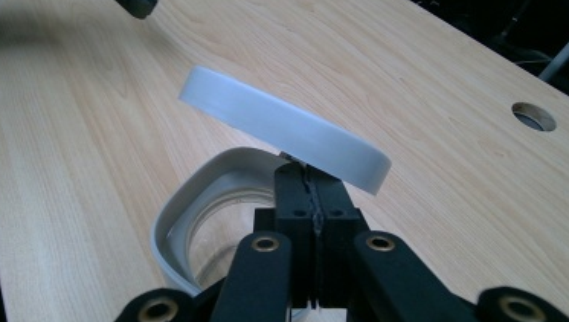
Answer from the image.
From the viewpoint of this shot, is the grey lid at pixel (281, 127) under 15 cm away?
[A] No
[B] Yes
[B] Yes
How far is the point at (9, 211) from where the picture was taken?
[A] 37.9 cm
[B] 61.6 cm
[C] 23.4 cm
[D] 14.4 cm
[C] 23.4 cm
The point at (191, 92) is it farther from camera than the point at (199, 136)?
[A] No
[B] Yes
[A] No
